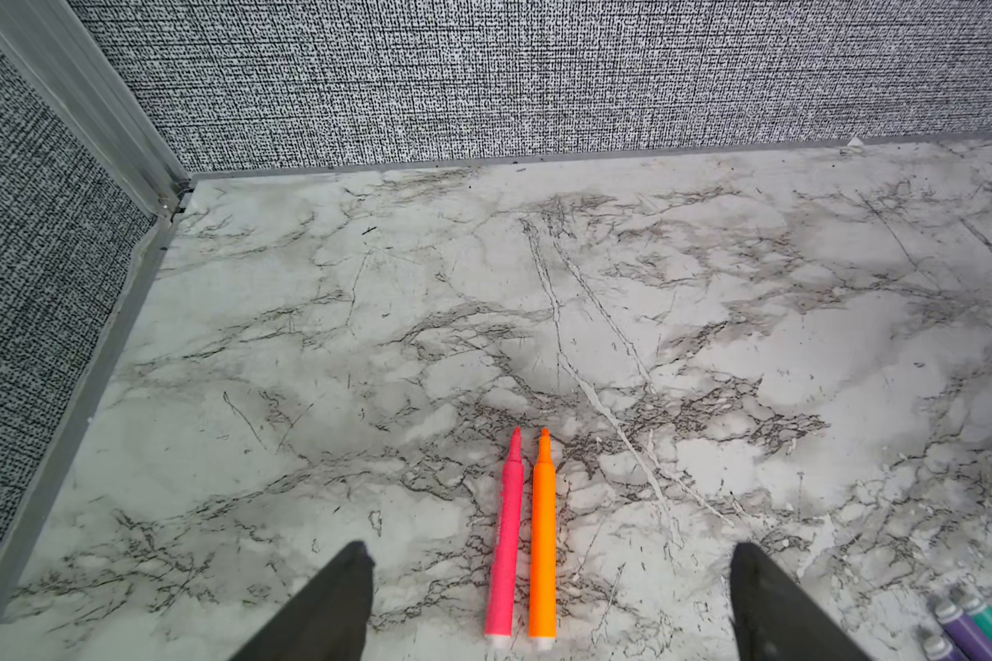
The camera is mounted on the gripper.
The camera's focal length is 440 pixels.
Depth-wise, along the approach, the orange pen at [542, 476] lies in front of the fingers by 6 in.
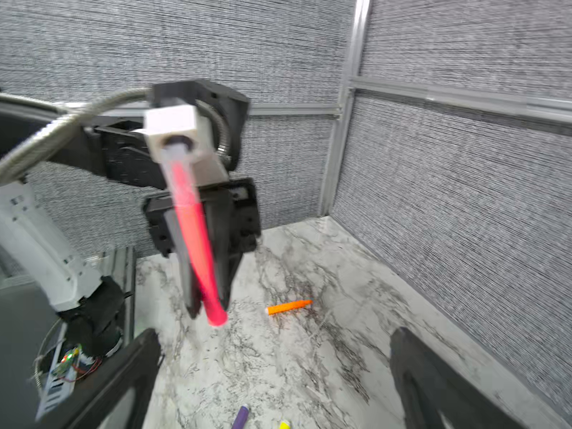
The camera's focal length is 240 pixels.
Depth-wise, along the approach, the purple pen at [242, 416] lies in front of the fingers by 6 in.
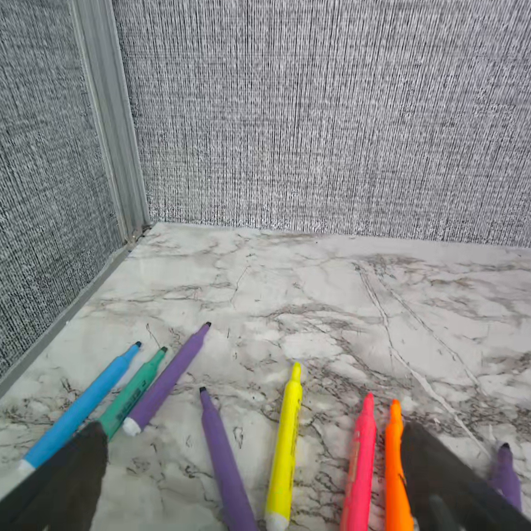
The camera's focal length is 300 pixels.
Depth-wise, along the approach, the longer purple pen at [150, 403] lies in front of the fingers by 4 in.
